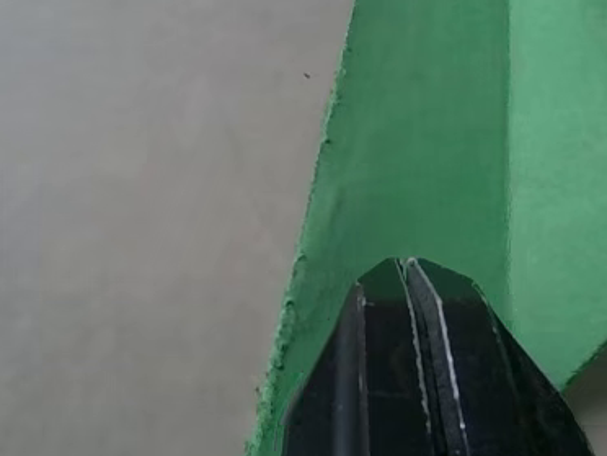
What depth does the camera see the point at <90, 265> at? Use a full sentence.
The depth of the point at <90, 265> is 10.3 cm.
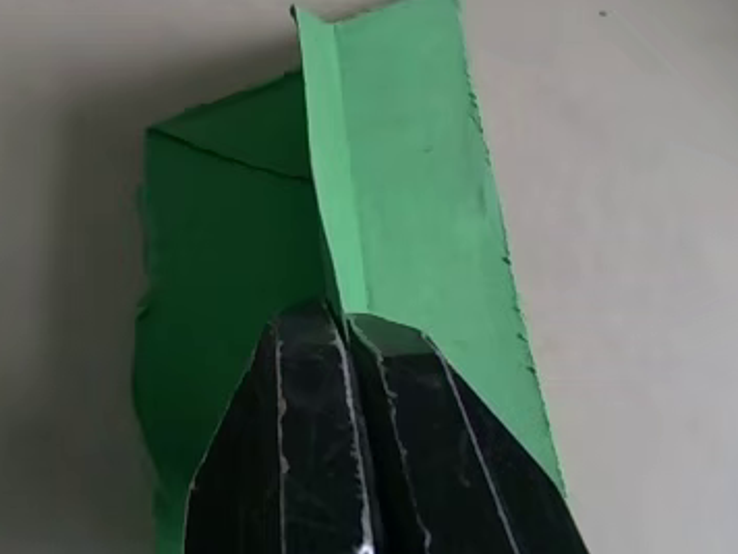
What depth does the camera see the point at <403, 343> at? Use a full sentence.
The depth of the point at <403, 343> is 8.4 cm.
